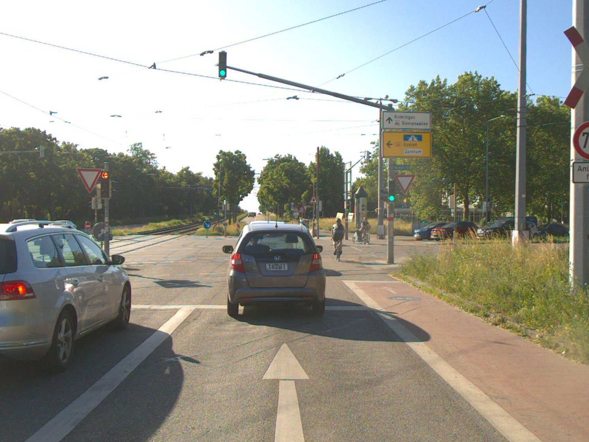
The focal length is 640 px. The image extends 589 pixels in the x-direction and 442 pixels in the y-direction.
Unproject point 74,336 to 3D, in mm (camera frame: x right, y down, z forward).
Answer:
(-2348, 1179, 6827)

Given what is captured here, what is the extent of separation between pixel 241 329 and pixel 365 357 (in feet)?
8.27

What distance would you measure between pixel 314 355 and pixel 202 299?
5.98 meters

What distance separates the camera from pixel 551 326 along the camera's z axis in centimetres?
899

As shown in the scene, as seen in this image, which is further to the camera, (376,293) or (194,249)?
(194,249)

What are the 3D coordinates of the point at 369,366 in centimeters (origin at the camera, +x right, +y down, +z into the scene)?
(84, 154, 705)

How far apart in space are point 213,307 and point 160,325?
217 cm

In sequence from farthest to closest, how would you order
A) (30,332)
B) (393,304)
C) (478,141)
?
(478,141) > (393,304) > (30,332)

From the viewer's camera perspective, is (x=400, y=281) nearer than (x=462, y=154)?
Yes

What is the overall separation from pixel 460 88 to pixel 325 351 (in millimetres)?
69488

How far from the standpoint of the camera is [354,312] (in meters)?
11.3

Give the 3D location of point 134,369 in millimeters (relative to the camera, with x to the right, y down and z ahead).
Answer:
(-1703, 1507, 6790)

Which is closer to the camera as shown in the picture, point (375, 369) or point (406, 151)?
point (375, 369)

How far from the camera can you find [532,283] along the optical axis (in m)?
10.5

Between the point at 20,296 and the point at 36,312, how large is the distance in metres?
0.20

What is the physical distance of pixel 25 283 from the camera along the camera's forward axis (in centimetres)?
595

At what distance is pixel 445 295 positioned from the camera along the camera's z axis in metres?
13.7

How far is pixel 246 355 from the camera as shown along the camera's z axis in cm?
762

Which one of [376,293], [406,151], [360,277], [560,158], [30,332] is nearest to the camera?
[30,332]

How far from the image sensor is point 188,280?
696 inches

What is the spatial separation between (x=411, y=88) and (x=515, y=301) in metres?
64.3

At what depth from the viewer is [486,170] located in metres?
67.2

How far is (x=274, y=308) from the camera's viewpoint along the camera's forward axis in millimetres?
10360
